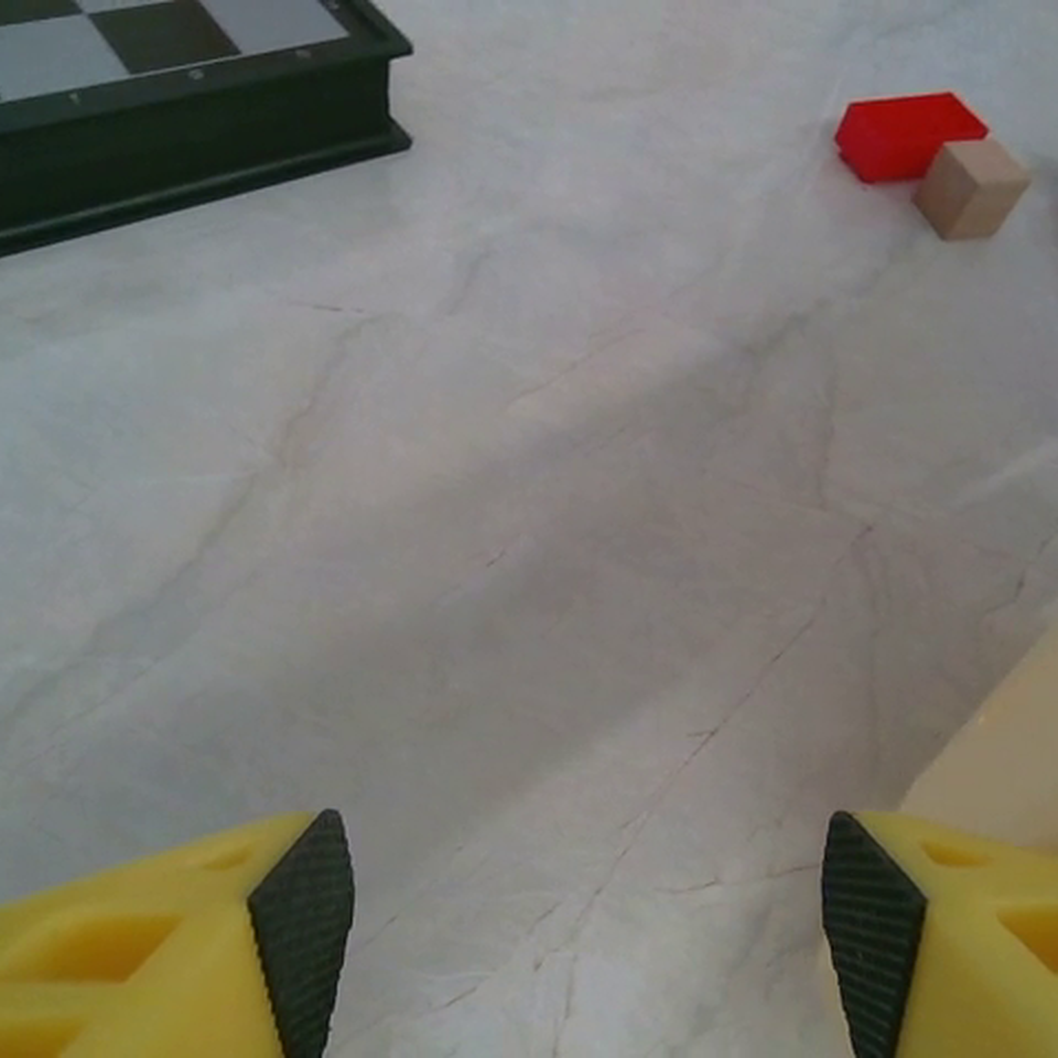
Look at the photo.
Operator: Is the small wooden cube located at (970,186) too wide for the fingers, given they open to 96 mm?
Robot: no
Operator: Horizontal centring check: should the small wooden cube located at (970,186) move left or right, with the camera held still?
Robot: left
Operator: Keeping the camera still, which direction would the red block located at (911,133) have to move to be centred left-to-right in the image? Answer left or right.
Robot: left
